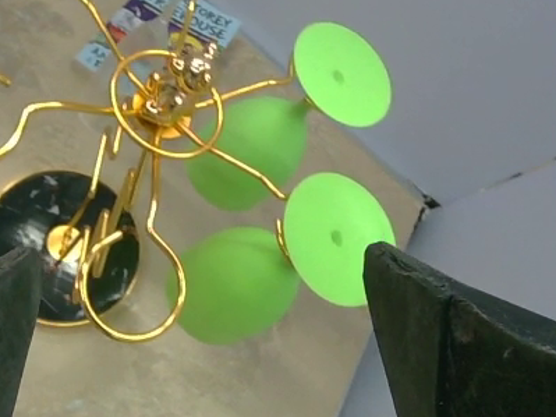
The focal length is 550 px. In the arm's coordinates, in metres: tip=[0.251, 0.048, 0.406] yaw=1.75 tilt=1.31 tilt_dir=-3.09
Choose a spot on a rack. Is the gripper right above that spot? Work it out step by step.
Rack: at (159, 105)
Spot straight below the gripper: (11, 369)
Gap right in the image ~ 0.023 m
Gap up in the image ~ 0.111 m
Image right, in the arm's axes = (cos(yaw), sin(yaw)) = (cos(1.75), sin(1.75)) = (-0.178, 0.984)
Image up, in the arm's axes = (-sin(yaw), cos(yaw)) = (-0.984, -0.178)
Move = gap right * image right + gap up * image up = 0.023 * (-0.178, 0.984) + 0.111 * (-0.984, -0.178) = (-0.113, 0.003) m
New position = tip + move = (0.251, 0.048) + (-0.113, 0.003) = (0.138, 0.051) m
Distance to move = sqrt((-0.113)**2 + 0.003**2) = 0.113 m
Lined up (within 0.02 m)? 0.113 >= 0.02, so no
